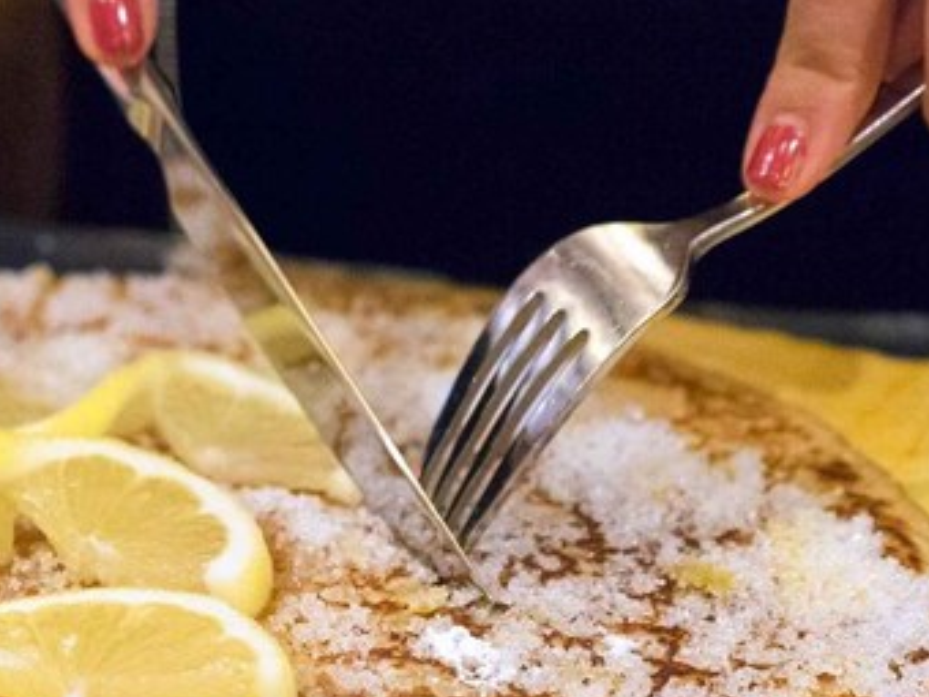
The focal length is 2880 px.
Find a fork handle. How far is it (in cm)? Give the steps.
Location: (859, 143)
Endpoints: (689, 252), (927, 83)
Span in pixels = √((927 − 689)² + (252 − 83)²) = 292 px
Actual span ≈ 4.7 cm
Distance = focal length × actual span / span in pixels = 2880 × 4.7 / 292 = 46.4 cm
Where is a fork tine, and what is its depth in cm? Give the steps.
Location: (509, 430)
Endpoints: (457, 539), (569, 326)
Span in pixels = √((569 − 457)² + (539 − 326)²) = 241 px
Actual span ≈ 4.0 cm
Distance = focal length × actual span / span in pixels = 2880 × 4.0 / 241 = 47.8 cm
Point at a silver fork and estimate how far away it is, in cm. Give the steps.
Location: (583, 332)
Endpoints: (424, 474), (916, 69)
Span in pixels = √((916 − 424)² + (474 − 69)²) = 637 px
Actual span ≈ 10.6 cm
Distance = focal length × actual span / span in pixels = 2880 × 10.6 / 637 = 47.9 cm
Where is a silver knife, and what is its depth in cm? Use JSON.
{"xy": [252, 271], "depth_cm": 50.2}
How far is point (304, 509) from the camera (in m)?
0.50
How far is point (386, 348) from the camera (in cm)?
56.8
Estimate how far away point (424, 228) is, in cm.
66.3
